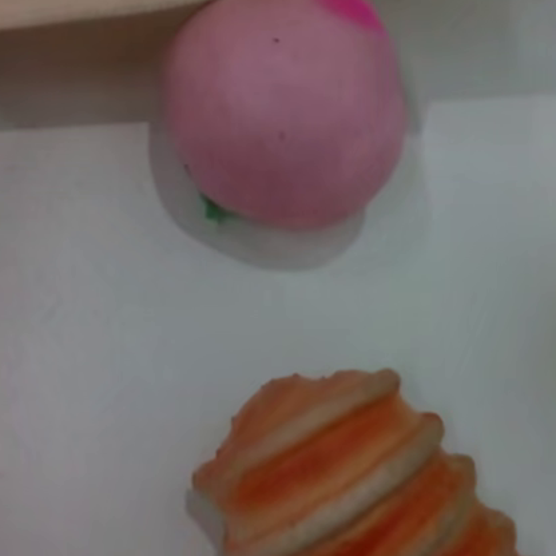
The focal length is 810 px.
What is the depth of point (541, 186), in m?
0.255
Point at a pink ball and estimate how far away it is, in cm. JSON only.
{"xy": [285, 111], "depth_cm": 17.8}
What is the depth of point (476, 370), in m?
0.227
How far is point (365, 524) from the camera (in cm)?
16.1
